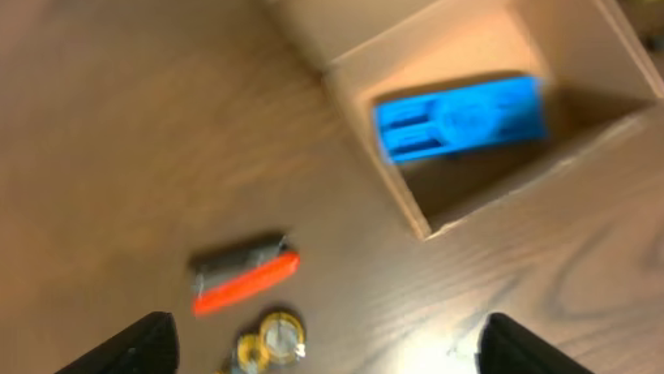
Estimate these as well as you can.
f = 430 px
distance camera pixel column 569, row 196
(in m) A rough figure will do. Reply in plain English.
Maybe 0.38 m.
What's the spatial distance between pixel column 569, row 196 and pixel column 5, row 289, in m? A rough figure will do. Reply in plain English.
The distance is about 0.54 m.
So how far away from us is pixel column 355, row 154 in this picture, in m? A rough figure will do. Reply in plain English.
Roughly 0.39 m from the viewpoint.
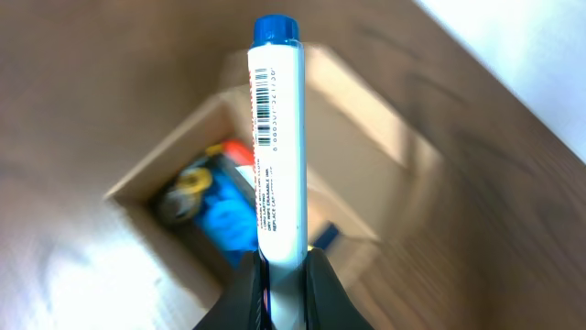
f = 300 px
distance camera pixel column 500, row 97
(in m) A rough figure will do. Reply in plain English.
Maybe 0.40 m.
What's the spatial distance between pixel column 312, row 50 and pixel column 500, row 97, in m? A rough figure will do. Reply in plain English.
The distance is about 0.26 m.
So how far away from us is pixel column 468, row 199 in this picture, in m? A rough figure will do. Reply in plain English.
Roughly 0.37 m from the viewpoint.
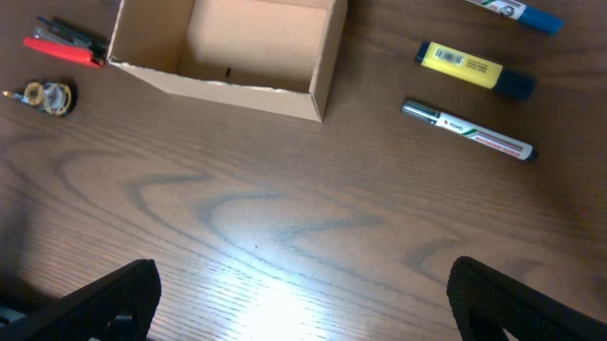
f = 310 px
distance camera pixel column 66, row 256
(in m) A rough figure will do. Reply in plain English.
Maybe 0.37 m.
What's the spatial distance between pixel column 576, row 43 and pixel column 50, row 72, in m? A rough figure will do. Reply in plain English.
The distance is about 0.61 m.
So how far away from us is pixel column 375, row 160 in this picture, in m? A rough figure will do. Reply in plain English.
Roughly 0.33 m from the viewpoint.
